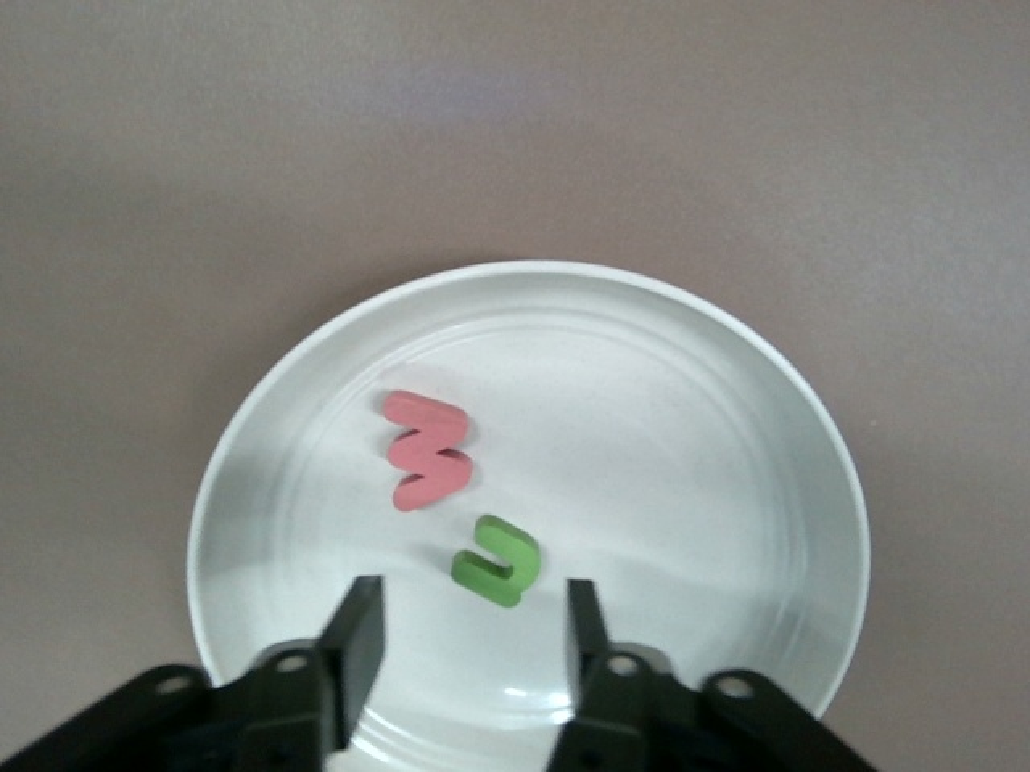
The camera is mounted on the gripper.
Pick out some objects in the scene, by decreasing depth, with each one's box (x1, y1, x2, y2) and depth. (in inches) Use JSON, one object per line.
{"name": "green foam letter", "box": [451, 515, 541, 608], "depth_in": 7.8}
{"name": "white plate", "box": [188, 262, 869, 772], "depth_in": 7.6}
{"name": "red foam letter", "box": [383, 391, 472, 511], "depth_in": 7.4}

